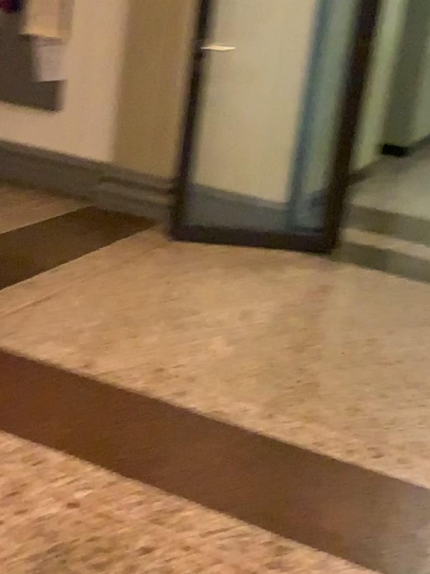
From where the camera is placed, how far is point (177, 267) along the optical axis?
469 cm

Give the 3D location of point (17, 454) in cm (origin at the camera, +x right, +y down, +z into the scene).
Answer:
(-57, 48, 282)

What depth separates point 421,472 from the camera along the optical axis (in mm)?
3078

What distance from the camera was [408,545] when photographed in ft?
8.75

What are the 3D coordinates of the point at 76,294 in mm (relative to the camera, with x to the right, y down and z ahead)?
(-593, 34, 4154)

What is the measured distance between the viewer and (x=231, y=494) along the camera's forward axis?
2.78 metres

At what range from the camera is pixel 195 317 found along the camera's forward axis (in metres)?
4.09

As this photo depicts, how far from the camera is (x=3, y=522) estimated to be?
248 centimetres

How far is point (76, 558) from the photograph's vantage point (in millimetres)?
2385

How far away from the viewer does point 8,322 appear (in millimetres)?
3757

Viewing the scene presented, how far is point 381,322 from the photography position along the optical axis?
4.36 meters

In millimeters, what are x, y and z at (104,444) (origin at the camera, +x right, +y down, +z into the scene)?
(-335, 474, 2953)
